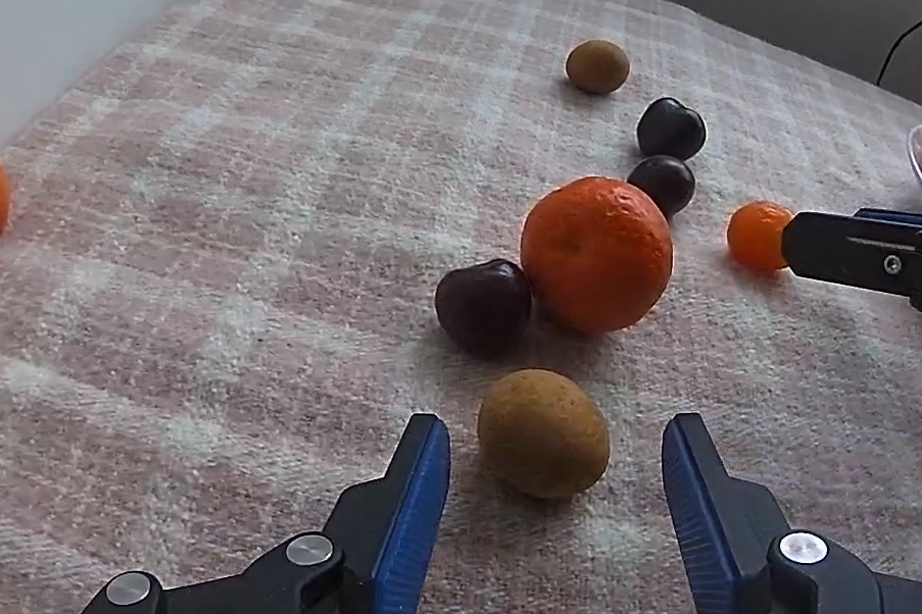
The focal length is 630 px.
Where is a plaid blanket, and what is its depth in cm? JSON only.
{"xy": [197, 334], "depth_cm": 13.7}
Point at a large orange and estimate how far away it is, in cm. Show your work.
Location: (594, 251)
Edges: (564, 186), (633, 324)
Apparent size = √((633 - 564)² + (324 - 186)²) = 154 px
Physical size ≈ 4.0 cm
Distance from the camera = focal length · physical size / apparent size = 630 · 4.0 / 154 = 16.4 cm
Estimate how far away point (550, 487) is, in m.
0.124
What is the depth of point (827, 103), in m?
0.349
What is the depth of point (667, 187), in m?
0.213
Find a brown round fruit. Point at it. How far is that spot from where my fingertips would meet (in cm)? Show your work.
Where the fingertips would meet: pixel (555, 432), depth ≈ 13.1 cm
Brown round fruit: pixel (594, 67), depth ≈ 26.5 cm
Ahead = object depth - fingertip depth = 26.5 - 13.1 = 13.4 cm
Right of the fingertips ≈ 1.7 cm
Down from the fingertips ≈ -12.3 cm
Total distance = √(ahead² + right² + down²) = √(13.4² + 1.7² + (-12.3)²) = 18.3 cm
